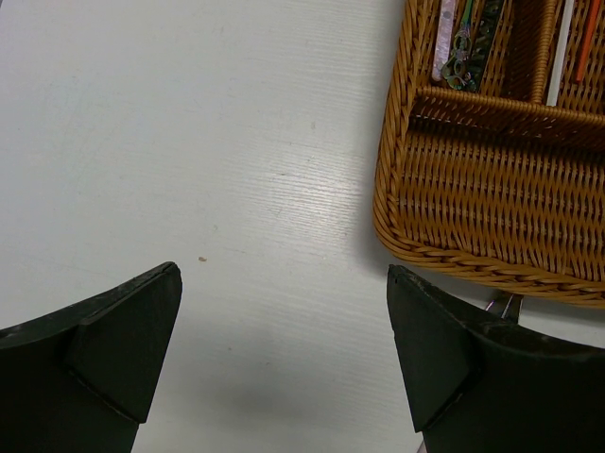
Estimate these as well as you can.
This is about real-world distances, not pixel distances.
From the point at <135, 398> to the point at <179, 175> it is 25cm.
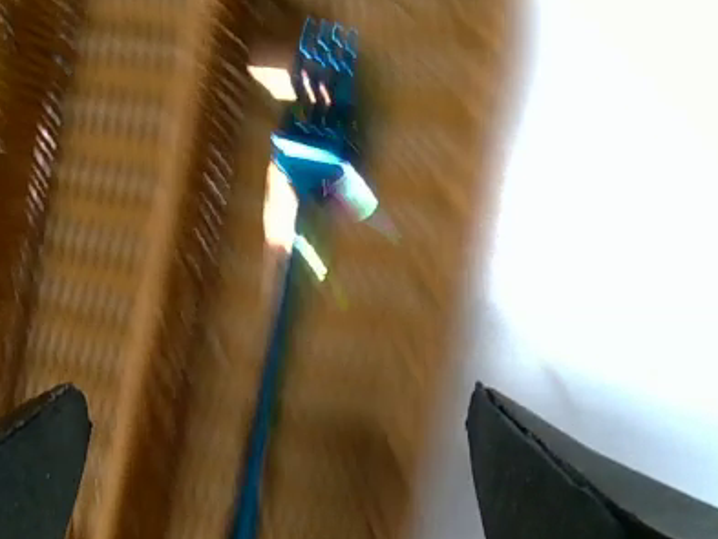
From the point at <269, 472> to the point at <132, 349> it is 8cm.
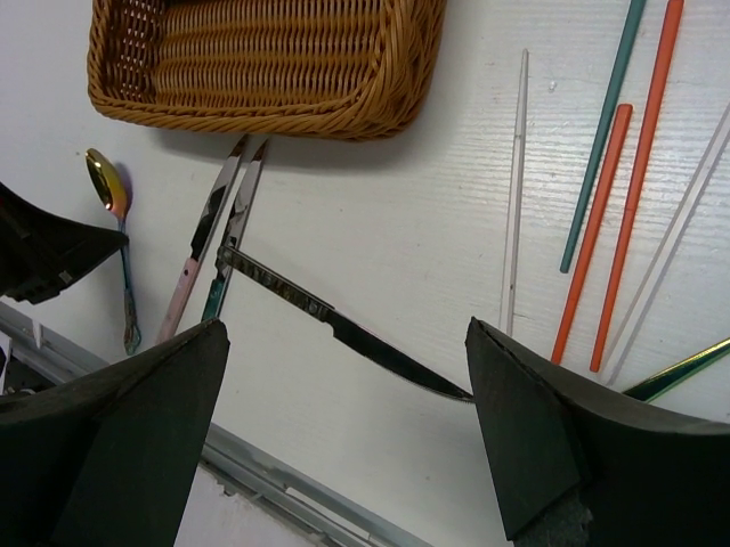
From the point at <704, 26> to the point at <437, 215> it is 16cm.
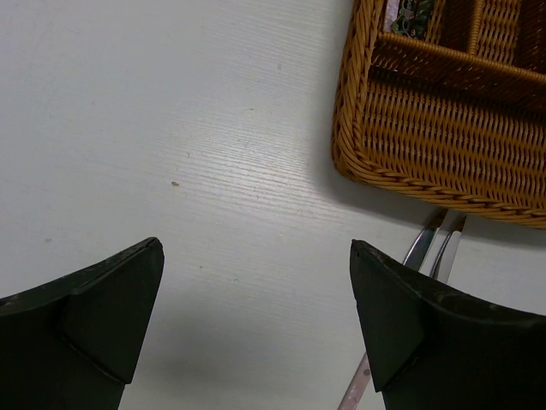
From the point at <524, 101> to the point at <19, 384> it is 42cm.
